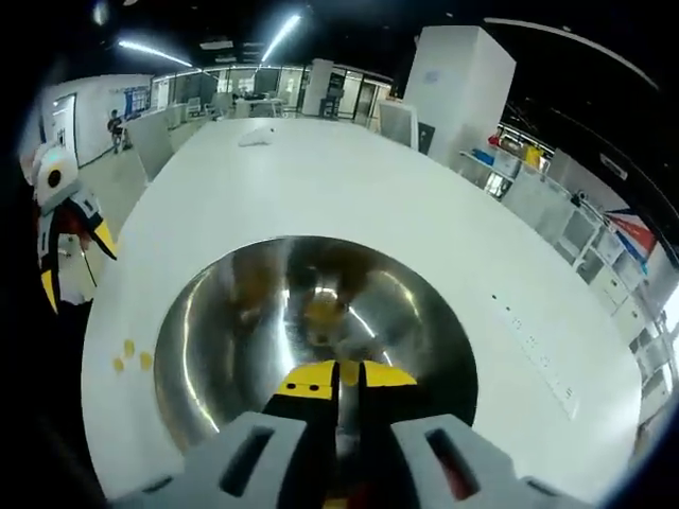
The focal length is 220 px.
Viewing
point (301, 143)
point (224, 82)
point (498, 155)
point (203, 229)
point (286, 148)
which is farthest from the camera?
point (224, 82)

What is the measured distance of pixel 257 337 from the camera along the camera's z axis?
148 millimetres

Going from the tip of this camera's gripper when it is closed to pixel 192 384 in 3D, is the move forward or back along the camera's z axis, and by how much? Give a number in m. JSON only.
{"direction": "back", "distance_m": 0.033}

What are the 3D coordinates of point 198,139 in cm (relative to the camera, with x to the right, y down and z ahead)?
(-67.4, -51.9, 73.1)

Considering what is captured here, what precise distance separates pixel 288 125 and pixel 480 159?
2078mm

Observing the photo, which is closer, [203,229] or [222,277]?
[222,277]

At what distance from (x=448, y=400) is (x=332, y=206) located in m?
0.375

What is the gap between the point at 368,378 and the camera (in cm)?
8.7

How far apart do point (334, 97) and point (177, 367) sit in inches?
281.88

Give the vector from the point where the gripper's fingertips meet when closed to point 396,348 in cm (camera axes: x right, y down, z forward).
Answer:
(2.3, 1.3, 2.6)

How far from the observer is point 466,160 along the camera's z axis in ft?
8.014

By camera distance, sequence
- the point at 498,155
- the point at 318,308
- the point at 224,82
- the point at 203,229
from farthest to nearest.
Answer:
the point at 224,82 > the point at 498,155 > the point at 203,229 > the point at 318,308

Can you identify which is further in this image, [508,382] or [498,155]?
[498,155]

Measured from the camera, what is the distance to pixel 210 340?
0.124 meters

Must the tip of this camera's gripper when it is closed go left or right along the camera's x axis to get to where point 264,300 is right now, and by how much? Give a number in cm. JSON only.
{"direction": "left", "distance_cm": 7.8}

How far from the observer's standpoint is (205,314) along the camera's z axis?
127 mm

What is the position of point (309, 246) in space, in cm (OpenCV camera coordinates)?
(-3.4, -0.7, 18.4)

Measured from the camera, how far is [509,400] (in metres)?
0.172

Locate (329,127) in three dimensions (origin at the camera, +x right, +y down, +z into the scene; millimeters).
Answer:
(-126, -779, 1204)

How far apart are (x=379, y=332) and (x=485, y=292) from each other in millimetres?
247

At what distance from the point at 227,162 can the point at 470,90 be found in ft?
9.359

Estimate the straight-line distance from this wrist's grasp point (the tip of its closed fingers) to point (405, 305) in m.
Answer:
0.052

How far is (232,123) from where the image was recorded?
106.6 cm

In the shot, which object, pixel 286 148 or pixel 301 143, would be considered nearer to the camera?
pixel 286 148

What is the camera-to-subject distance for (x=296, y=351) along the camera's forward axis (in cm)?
15.1

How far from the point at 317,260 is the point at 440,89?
3118mm

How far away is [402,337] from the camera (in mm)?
156
